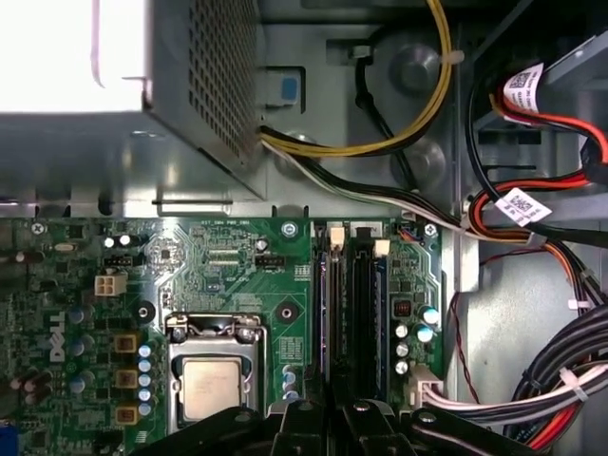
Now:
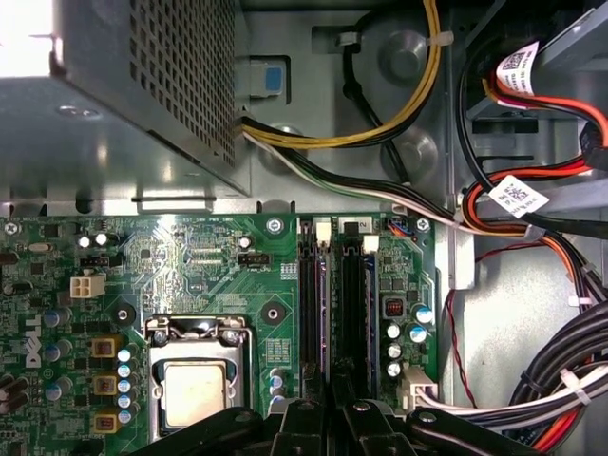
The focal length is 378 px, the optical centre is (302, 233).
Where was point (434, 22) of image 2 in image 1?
[446, 41]
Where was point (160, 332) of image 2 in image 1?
[178, 329]
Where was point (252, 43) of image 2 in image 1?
[268, 54]
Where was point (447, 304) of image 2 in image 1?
[452, 306]
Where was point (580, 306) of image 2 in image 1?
[579, 309]
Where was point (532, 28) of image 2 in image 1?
[537, 51]
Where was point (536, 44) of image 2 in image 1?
[541, 65]
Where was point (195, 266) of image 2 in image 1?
[213, 267]
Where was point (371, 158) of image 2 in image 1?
[382, 165]
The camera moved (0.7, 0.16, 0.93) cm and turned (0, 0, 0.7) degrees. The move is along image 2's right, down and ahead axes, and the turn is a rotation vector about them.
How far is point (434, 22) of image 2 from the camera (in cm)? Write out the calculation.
In image 1: (446, 41)
Lens distortion: small
Without the rotation = (446, 41) rotated by (0, 0, -0.7) degrees = (444, 39)
Disparity in y = 39 − 22 = 17 px
Pixels from centre = 39 − 233 = -194 px
Depth = (focal length × move down − pixels from centre × move ahead) ÷ disparity = (378 × 0.16 − (-194) × 0.93) ÷ 17 = (60.48 − (-180.42)) ÷ 17 = 240.9 ÷ 17 = 14.2 cm
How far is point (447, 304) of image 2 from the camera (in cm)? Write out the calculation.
In image 1: (452, 306)
Lens distortion: small
Without the rotation = (452, 306) rotated by (0, 0, -0.7) degrees = (453, 304)
Disparity in x = 453 − 447 = 6 px, too small to triangulate
Estimated depth ≈ 19.2 cm
